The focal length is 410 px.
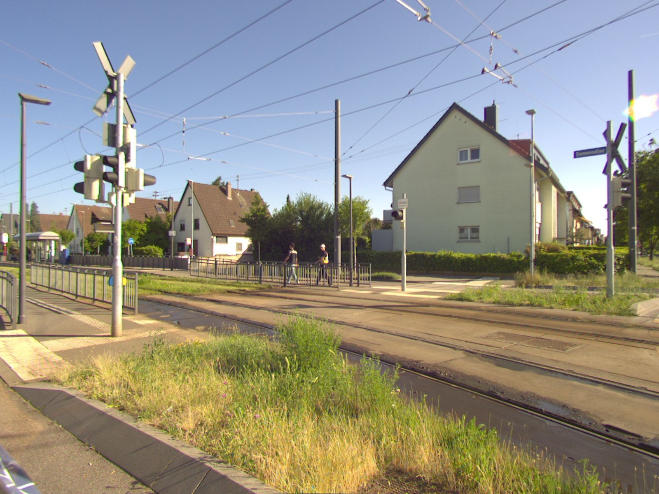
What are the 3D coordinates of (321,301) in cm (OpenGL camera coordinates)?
(-22, -157, -1216)

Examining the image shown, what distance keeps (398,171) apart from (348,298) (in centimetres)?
2116

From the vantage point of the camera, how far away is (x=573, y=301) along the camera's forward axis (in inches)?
451

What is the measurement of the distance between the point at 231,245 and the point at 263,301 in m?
39.3

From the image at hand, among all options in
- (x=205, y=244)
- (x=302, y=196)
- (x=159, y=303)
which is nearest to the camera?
(x=159, y=303)

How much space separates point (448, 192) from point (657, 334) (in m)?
24.0

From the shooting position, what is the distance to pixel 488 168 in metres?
28.8

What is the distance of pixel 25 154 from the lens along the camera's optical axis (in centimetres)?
830

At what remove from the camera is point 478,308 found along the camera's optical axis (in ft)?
34.5

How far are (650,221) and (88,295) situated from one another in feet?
152

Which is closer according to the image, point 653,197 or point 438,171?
point 438,171

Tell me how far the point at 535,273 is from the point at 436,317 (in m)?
12.0

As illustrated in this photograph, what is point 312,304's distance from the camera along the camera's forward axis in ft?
37.6

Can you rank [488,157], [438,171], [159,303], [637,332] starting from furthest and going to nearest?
[438,171] → [488,157] → [159,303] → [637,332]

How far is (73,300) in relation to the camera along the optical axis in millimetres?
12141

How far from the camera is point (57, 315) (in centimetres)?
927

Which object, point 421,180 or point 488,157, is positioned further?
point 421,180

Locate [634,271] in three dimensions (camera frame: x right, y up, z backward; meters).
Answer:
(13.53, -1.08, -18.62)

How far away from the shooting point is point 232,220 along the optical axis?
51481 millimetres

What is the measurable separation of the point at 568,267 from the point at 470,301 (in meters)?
12.8

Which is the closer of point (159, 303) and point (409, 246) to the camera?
point (159, 303)

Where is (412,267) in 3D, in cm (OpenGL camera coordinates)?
(524, -129, -2619)

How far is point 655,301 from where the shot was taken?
34.3ft
